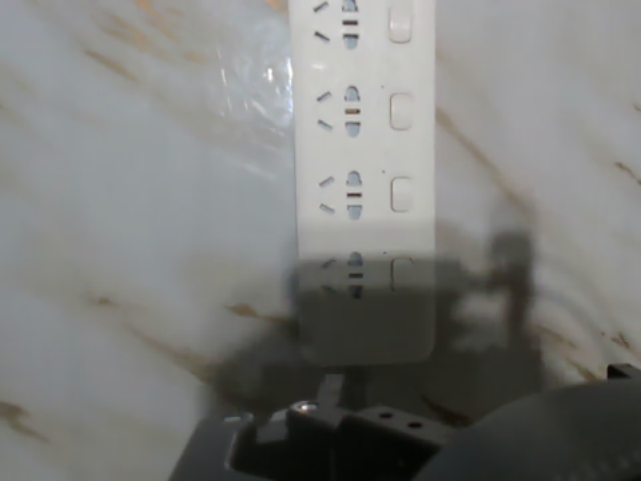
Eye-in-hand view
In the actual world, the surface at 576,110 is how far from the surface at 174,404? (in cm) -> Roughly 28.6 cm in a straight line.
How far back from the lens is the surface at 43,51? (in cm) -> I'd estimate 32.5 cm.
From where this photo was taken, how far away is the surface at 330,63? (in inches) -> It's 11.9 in away.
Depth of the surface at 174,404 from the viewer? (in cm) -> 35.1 cm from the camera.
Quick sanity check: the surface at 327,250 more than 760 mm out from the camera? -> no
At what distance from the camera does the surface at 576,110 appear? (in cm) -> Somewhere near 34.1 cm.
